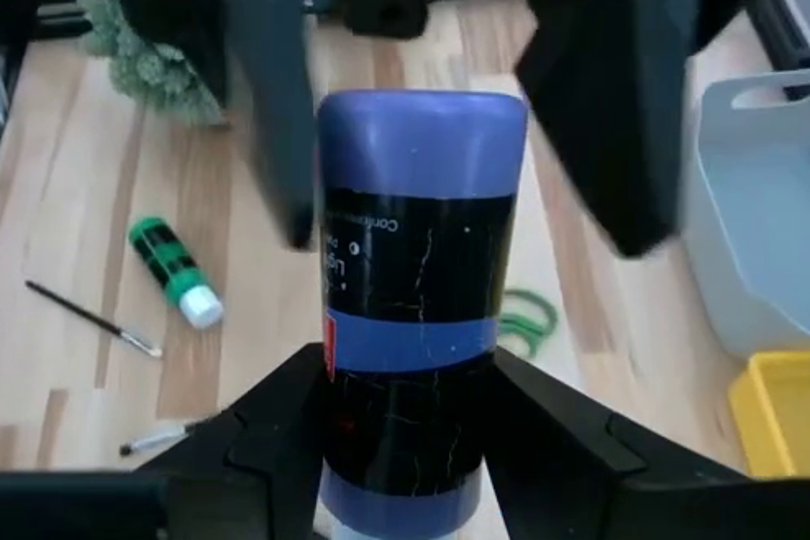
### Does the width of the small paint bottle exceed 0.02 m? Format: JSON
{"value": true}

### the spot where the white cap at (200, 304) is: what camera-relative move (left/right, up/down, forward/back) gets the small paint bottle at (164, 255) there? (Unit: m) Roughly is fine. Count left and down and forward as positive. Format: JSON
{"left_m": -0.03, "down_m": 0.04, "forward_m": -0.02}

